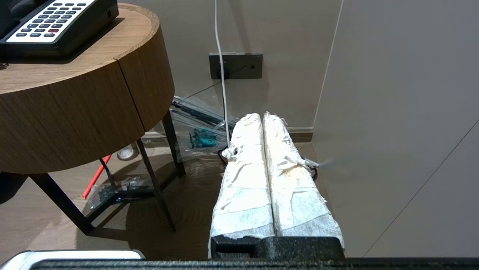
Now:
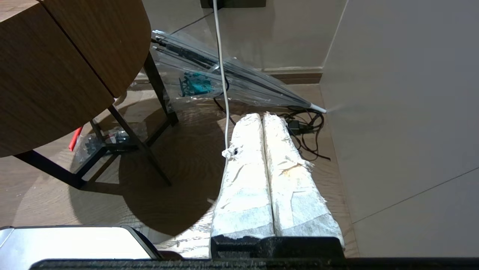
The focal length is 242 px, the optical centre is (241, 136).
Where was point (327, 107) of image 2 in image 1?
[319, 161]
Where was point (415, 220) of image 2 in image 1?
[398, 239]
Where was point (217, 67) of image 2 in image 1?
[222, 124]
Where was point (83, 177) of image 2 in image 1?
[92, 223]
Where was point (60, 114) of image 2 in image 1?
[107, 137]
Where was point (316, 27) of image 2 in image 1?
[302, 93]
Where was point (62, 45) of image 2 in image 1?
[122, 88]
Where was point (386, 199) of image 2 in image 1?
[374, 228]
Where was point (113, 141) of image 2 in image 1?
[125, 190]
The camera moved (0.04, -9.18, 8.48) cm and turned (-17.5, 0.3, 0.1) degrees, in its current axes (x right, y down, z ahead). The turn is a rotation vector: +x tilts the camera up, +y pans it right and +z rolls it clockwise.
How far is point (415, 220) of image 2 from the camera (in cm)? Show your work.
Match in image 1: (398, 239)
Lens distortion: small
Corrected for the turn = (398, 239) rotated by (17.5, -0.3, -0.1) degrees = (385, 159)
Parallax in y = 159 - 220 = -61 px
Pixels from centre = 159 - 136 = 23 px
Depth = (focal length · move down - pixels from centre · move ahead) / parallax = (242 · (-9.18) - 23 · 8.48) / (-61) = (-2221.56 - 195.04) / (-61) = -2416.6 / (-61) = 39.6 cm
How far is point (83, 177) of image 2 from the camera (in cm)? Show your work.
Match in image 1: (92, 223)
Lens distortion: small
Corrected for the turn = (92, 223) rotated by (17.5, -0.3, -0.1) degrees = (99, 146)
Parallax in y = 146 - 177 = -31 px
Pixels from centre = 146 - 136 = 10 px
Depth = (focal length · move down - pixels from centre · move ahead) / parallax = (242 · (-9.18) - 10 · 8.48) / (-31) = (-2221.56 - 84.8) / (-31) = -2306.36 / (-31) = 74.4 cm
